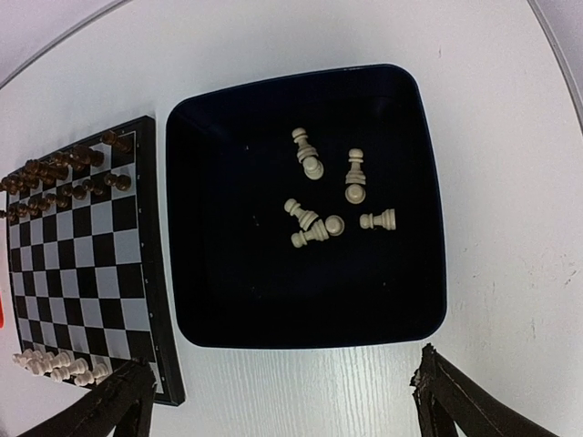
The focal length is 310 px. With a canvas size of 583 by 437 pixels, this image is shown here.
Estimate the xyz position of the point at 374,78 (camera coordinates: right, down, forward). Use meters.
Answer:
(0.062, -0.097, 0.198)

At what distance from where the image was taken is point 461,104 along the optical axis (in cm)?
22.7

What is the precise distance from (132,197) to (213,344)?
15.8cm

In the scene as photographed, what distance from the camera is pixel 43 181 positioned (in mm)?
294

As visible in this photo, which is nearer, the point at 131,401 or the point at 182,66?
the point at 131,401

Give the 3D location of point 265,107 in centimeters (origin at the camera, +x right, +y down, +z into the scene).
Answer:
(-1.5, -8.6, 23.4)

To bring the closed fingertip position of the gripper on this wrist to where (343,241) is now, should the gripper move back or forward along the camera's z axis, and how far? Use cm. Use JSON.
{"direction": "forward", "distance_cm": 14.7}

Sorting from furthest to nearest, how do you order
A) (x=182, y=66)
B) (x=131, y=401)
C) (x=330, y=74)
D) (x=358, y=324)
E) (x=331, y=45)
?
(x=182, y=66) → (x=331, y=45) → (x=358, y=324) → (x=330, y=74) → (x=131, y=401)

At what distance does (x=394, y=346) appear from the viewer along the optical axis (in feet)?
0.743

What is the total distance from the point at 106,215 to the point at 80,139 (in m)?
0.103

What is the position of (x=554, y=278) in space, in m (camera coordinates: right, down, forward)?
(0.233, 0.052, 0.199)

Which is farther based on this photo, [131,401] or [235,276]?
[235,276]

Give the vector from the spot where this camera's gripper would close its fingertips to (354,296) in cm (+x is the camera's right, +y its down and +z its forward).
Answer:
(5.5, 0.8, 14.1)

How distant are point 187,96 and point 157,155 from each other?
6.4 cm

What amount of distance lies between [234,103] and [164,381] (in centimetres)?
25.2

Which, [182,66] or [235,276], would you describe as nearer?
[235,276]

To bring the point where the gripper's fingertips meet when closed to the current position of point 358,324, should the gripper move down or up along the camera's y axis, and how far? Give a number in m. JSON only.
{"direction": "down", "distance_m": 0.028}

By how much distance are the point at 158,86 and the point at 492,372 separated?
1.379 ft

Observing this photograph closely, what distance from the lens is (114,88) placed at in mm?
306

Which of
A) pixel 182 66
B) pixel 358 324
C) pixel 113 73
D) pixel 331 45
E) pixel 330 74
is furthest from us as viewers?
pixel 113 73

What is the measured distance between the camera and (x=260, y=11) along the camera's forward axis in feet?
0.895

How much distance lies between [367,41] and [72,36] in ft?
1.380

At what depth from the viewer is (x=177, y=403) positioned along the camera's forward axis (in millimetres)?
249

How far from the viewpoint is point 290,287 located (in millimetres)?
247

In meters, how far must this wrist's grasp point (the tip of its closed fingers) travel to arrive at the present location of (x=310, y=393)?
0.175

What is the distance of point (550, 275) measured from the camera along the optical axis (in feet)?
0.656

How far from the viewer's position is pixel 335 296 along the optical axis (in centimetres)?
23.8
